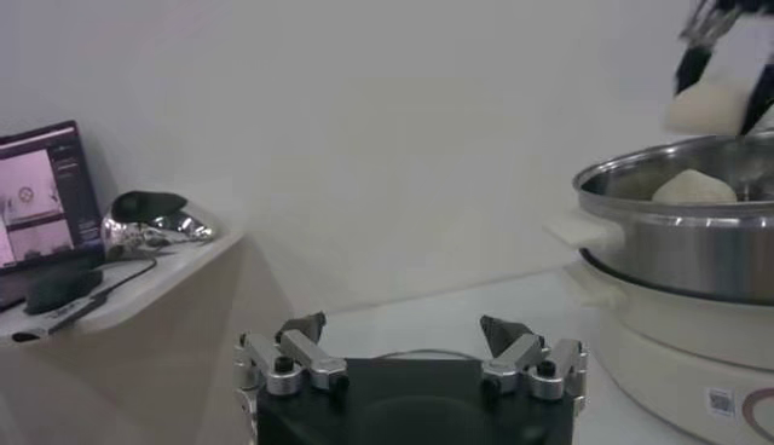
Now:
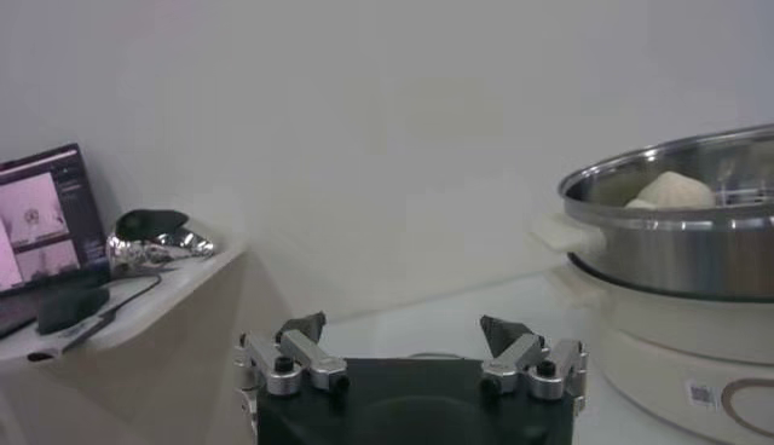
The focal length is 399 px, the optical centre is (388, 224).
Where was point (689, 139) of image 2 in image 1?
[710, 138]
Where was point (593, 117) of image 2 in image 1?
[607, 113]
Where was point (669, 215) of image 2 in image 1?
[692, 211]
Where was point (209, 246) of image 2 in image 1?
[207, 231]
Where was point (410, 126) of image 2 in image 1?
[418, 115]
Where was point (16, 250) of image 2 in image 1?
[8, 228]
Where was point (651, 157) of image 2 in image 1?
[671, 154]
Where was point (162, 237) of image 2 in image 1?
[159, 220]
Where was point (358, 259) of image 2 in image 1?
[360, 250]
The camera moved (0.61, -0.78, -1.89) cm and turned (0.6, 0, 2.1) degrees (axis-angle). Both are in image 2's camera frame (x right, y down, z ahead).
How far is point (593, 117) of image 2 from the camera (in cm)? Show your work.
Match in image 1: (607, 113)
Lens distortion: small
Corrected for the turn = (607, 113) rotated by (-0.6, 0, -2.1) degrees = (602, 110)
Disparity in x = 602 - 593 = 9 px, too small to triangulate
Depth by eye: about 68.5 cm
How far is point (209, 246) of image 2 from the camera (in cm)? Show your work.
Match in image 1: (207, 231)
Lens distortion: small
Corrected for the turn = (207, 231) rotated by (-0.6, 0, -2.1) degrees = (207, 242)
Disparity in y = 242 - 246 = -4 px, too small to triangulate
Depth by eye: about 69.1 cm
